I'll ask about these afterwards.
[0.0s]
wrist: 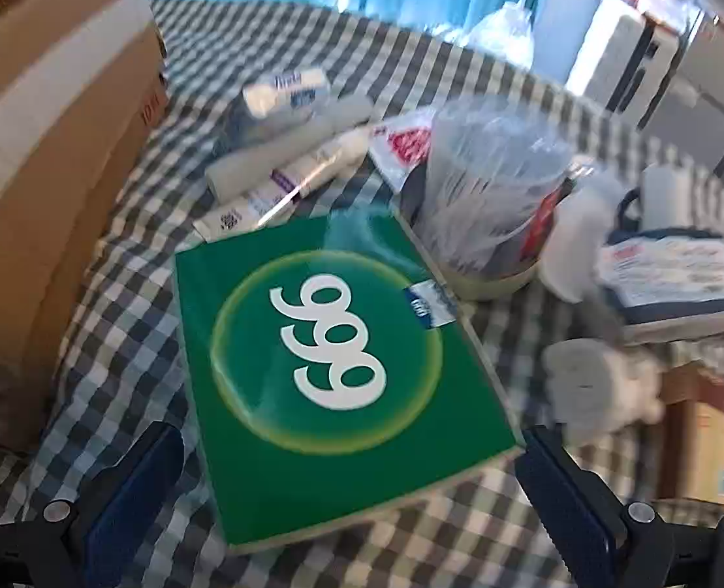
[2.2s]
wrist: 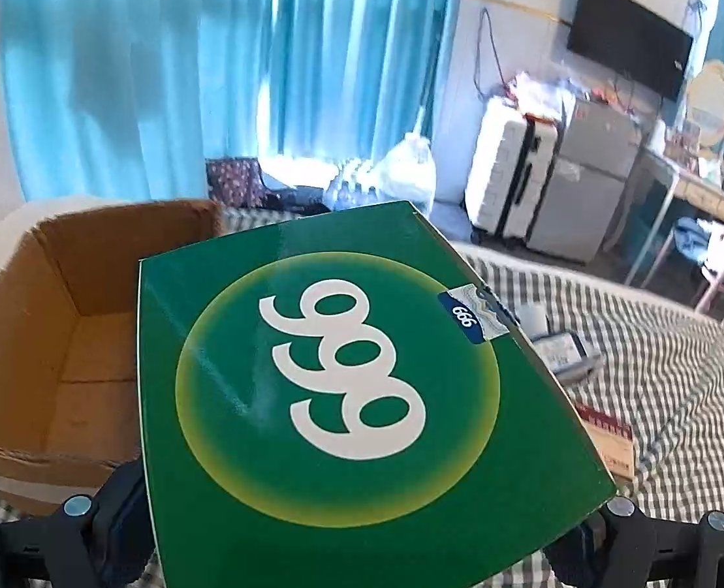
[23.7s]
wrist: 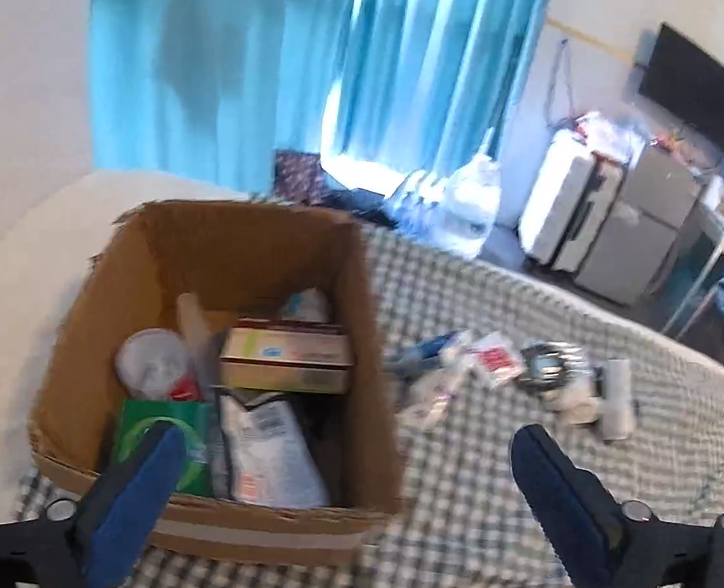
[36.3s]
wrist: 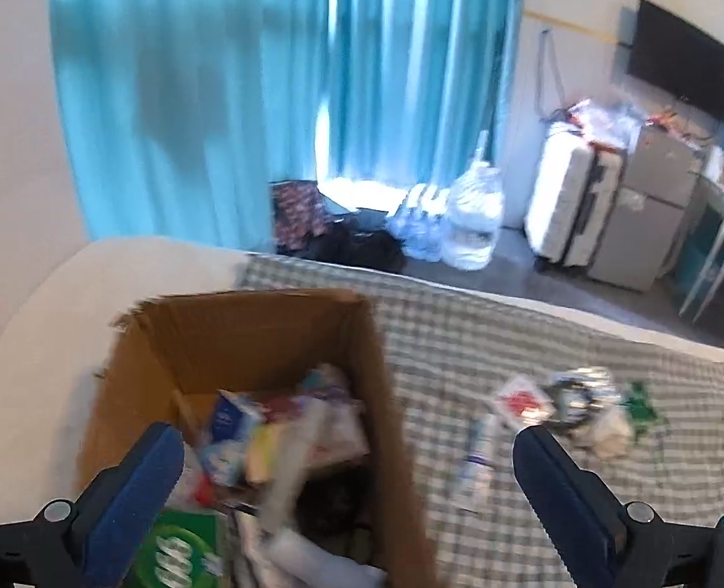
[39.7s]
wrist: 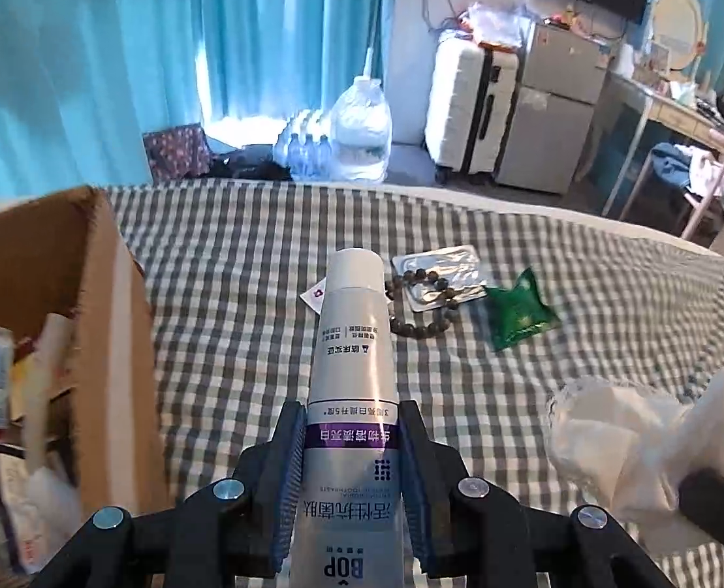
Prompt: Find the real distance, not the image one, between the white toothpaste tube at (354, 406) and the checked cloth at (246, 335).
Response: 25.9 centimeters

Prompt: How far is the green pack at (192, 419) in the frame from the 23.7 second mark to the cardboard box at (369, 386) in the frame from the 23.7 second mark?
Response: 13.2 centimeters

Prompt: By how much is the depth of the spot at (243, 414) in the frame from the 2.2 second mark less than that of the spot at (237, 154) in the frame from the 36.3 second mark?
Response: 112.9 centimeters

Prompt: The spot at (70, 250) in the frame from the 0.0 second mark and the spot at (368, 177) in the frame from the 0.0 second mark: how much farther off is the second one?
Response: 10.8 centimeters

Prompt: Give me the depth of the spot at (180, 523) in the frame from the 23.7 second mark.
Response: 18.3 centimeters

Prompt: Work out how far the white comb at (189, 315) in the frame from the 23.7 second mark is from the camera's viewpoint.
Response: 39.5 centimeters

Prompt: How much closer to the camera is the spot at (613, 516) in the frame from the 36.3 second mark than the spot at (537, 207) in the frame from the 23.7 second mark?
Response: 173.6 centimeters

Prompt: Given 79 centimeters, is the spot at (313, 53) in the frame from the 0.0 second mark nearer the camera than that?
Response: yes

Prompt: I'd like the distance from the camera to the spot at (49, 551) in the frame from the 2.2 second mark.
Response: 4.6 centimeters

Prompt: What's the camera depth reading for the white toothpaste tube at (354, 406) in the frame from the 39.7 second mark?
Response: 10.9 centimeters

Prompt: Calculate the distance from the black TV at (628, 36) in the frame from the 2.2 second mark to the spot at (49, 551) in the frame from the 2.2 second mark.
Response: 231.1 centimeters

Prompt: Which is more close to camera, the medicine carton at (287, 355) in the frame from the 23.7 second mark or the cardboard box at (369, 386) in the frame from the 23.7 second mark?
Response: the cardboard box

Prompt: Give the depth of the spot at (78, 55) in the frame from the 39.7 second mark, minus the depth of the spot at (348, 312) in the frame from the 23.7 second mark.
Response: 40.4 centimeters

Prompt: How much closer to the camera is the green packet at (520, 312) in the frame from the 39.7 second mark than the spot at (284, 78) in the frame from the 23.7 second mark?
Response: 112.6 centimeters

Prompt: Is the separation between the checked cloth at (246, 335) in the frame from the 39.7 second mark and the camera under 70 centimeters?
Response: yes

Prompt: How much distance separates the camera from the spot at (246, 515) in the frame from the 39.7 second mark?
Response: 7.1 centimeters

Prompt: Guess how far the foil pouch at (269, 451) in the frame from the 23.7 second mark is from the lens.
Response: 27.9 centimeters

